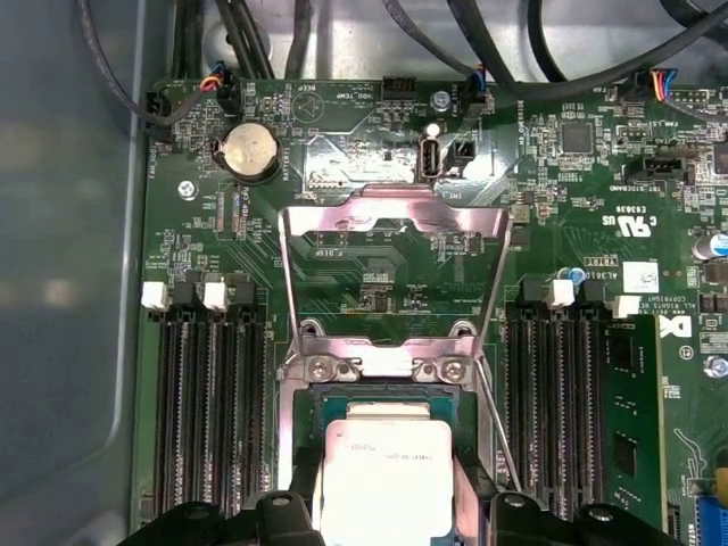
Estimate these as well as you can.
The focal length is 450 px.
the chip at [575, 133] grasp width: 1 cm
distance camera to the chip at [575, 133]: 17 cm
